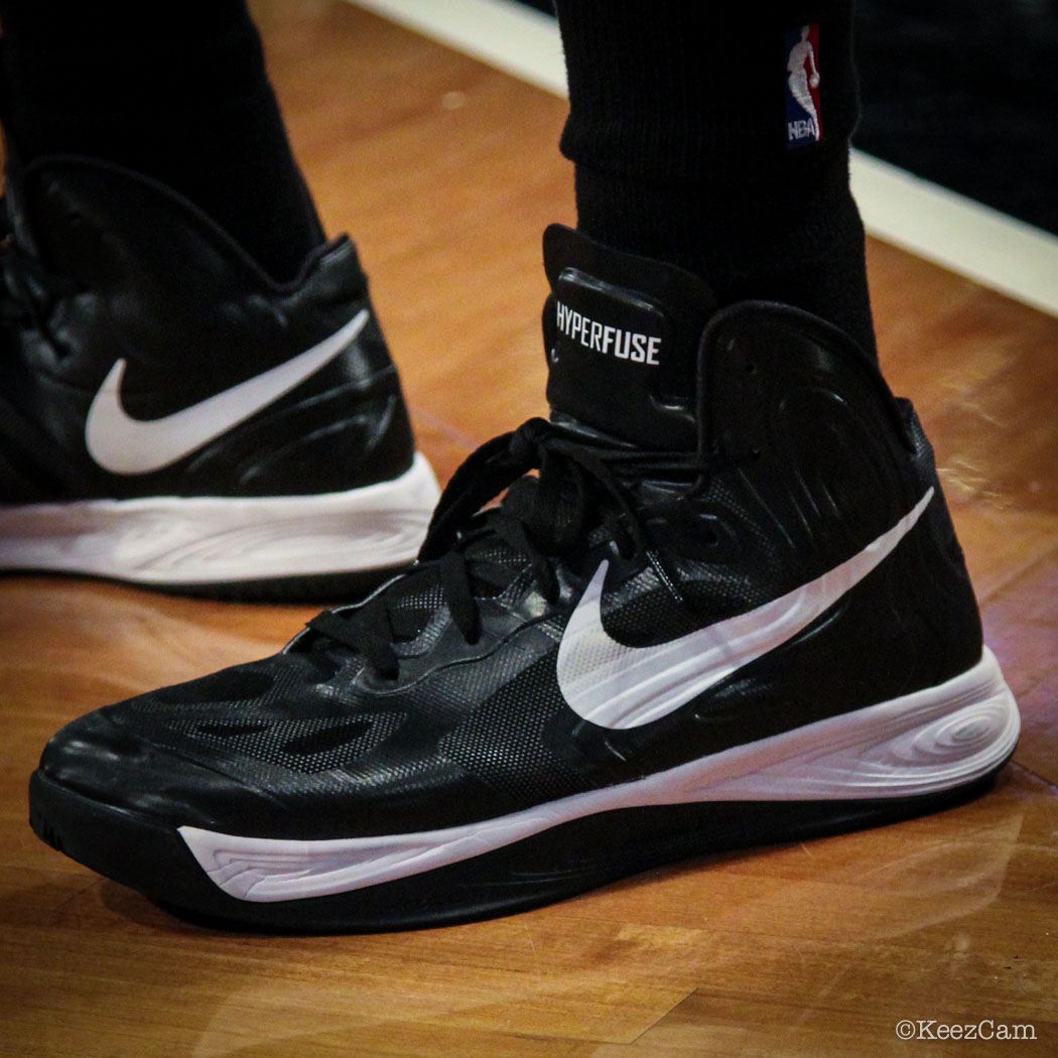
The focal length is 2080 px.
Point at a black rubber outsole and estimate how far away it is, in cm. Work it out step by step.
Pixel: (467, 880)
Opposite edges: (59, 849), (1000, 768)
Span in the image = √((1000 - 59)² + (849 - 768)²) = 944 px
Actual span ≈ 30.5 cm
Distance = focal length · actual span / span in the image = 2080 · 30.5 / 944 = 67.2 cm
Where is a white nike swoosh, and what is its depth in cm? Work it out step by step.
Pixel: (697, 653)
Opposite edges: (564, 697), (932, 498)
Span in the image = √((932 - 564)² + (697 - 498)²) = 418 px
Actual span ≈ 13.4 cm
Distance = focal length · actual span / span in the image = 2080 · 13.4 / 418 = 66.7 cm
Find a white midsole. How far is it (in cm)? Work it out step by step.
Pixel: (750, 769)
Opposite edges: (211, 877), (1017, 718)
Span in the image = √((1017 - 211)² + (877 - 718)²) = 822 px
Actual span ≈ 27.0 cm
Distance = focal length · actual span / span in the image = 2080 · 27.0 / 822 = 68.3 cm
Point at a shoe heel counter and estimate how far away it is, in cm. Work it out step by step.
Pixel: (943, 550)
Opposite edges: (907, 400), (970, 662)
Span in the image = √((970 - 907)² + (662 - 400)²) = 269 px
Actual span ≈ 9.0 cm
Distance = focal length · actual span / span in the image = 2080 · 9.0 / 269 = 69.6 cm
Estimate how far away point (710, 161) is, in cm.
63.8
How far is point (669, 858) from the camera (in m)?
0.691
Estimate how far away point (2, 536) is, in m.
0.904
